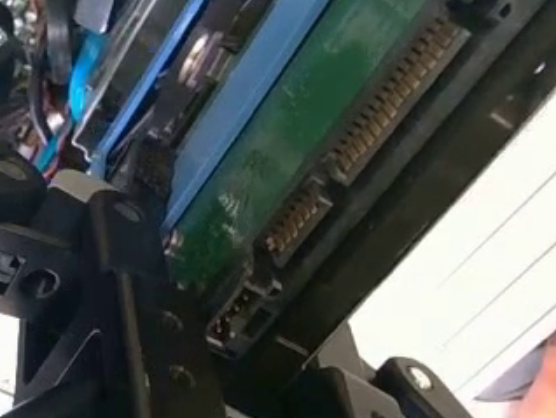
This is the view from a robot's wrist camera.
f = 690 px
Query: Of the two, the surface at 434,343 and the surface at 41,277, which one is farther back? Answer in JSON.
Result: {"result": "surface at 434,343"}
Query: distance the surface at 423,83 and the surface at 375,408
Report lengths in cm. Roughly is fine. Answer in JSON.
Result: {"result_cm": 5}
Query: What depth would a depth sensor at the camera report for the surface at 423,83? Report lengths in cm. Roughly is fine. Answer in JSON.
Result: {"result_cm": 9}
